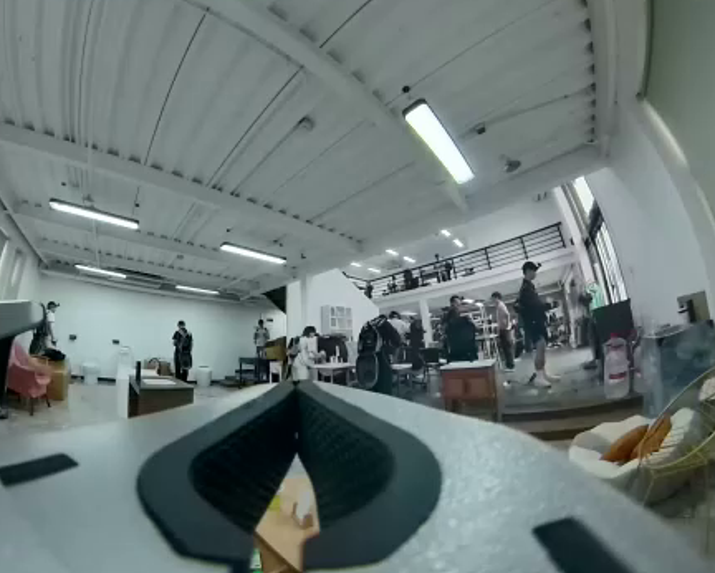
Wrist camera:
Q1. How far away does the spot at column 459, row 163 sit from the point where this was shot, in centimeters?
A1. 211.2 centimeters

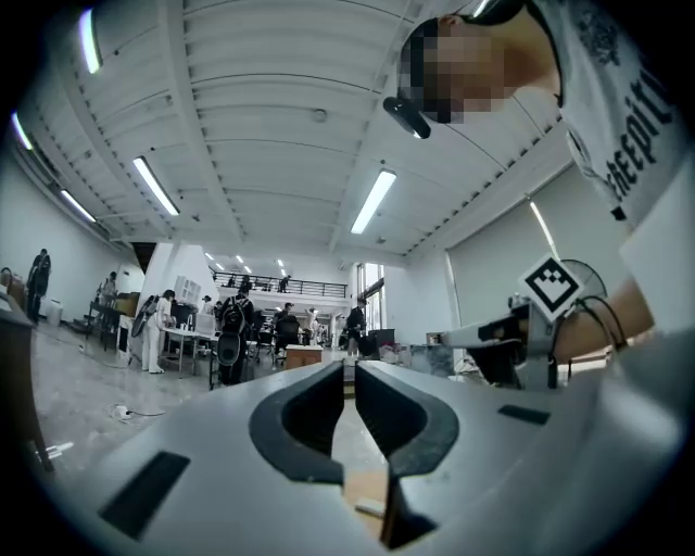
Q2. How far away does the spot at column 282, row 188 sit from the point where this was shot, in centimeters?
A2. 205.9 centimeters

